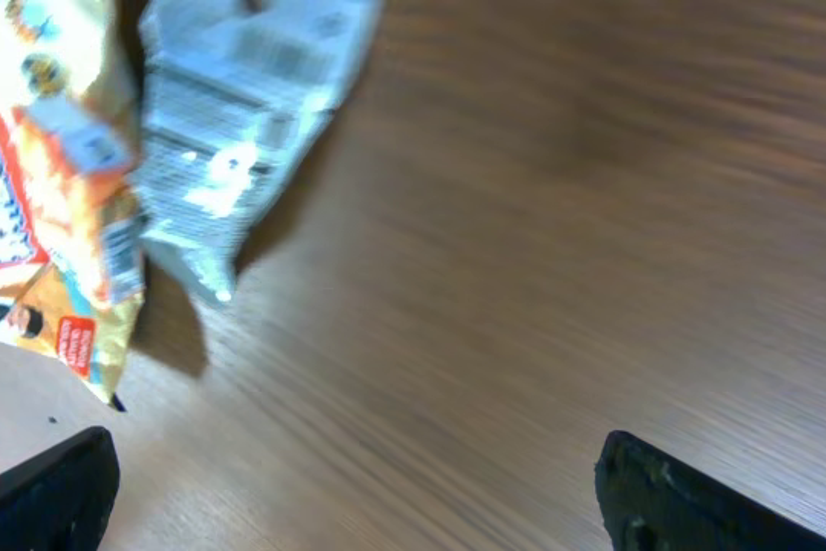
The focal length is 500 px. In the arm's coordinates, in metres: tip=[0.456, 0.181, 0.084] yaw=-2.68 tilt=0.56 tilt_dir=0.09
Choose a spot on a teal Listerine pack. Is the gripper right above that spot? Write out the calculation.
Teal Listerine pack: at (256, 61)
Spot straight below the gripper: (488, 325)
Gap right in the picture ≈ -0.079 m
Gap up in the picture ≈ 0.087 m
Picture right, in the arm's axes = (cos(yaw), sin(yaw)) = (cos(-2.68), sin(-2.68)) = (-0.895, -0.445)
Picture up, in the arm's axes = (-sin(yaw), cos(yaw)) = (0.445, -0.895)
Move = gap right * picture right + gap up * picture up = -0.079 * (-0.895, -0.445) + 0.087 * (0.445, -0.895) = (0.109, -0.043) m
Goal = tip + move = (0.456, 0.181) + (0.109, -0.043) = (0.565, 0.138) m
Distance to move = sqrt(0.109^2 + (-0.043)^2) = 0.117 m
Lined up (within 0.02 m)? 0.117 >= 0.02, so no
